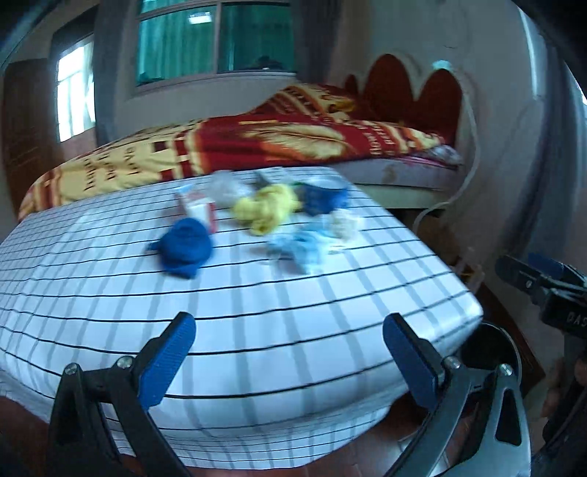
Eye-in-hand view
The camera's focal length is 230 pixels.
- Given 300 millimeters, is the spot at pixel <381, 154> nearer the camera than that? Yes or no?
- No.
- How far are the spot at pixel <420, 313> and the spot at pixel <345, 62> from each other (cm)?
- 226 centimeters.
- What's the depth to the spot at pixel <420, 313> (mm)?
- 189 millimeters.
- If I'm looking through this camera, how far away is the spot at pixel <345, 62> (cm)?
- 148 centimeters.
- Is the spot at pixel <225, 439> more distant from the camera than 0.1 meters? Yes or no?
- Yes.
